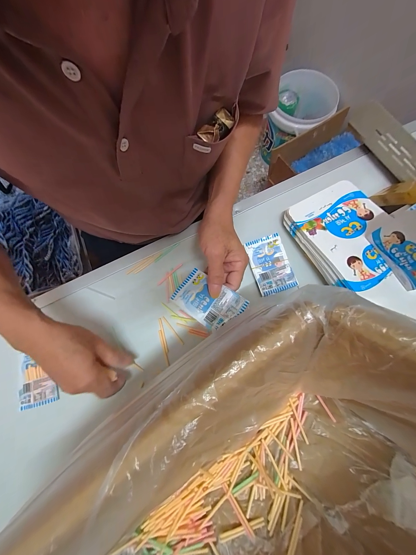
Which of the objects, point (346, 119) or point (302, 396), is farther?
point (346, 119)

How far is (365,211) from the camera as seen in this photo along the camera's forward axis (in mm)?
353

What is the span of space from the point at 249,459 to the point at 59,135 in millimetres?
451

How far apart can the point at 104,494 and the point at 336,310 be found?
19.1 cm

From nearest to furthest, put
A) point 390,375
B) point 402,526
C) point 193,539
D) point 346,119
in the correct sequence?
point 390,375
point 402,526
point 193,539
point 346,119

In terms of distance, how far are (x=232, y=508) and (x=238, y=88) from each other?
0.530 m

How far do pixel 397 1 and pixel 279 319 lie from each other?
1518 mm

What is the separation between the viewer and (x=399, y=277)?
0.306 meters

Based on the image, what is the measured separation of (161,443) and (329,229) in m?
0.377

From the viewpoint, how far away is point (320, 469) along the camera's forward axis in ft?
0.892

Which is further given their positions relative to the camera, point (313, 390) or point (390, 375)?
point (313, 390)

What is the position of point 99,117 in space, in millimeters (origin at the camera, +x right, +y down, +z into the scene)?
(-88, -131, 164)

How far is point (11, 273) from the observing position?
0.283 m

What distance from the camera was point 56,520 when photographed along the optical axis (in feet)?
0.412

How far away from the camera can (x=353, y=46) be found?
3.261 ft

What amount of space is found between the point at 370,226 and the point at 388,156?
0.173 metres

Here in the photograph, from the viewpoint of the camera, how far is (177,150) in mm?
223

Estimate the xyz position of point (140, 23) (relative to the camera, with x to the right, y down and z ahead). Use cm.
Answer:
(-4.4, -16.3, 13.0)

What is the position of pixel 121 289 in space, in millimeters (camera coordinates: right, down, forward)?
(-165, 23, 384)

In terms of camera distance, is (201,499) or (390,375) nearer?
(390,375)

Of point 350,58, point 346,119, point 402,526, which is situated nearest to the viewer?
point 402,526

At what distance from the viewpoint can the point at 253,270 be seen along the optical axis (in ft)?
1.237

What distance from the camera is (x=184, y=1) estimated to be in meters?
0.114
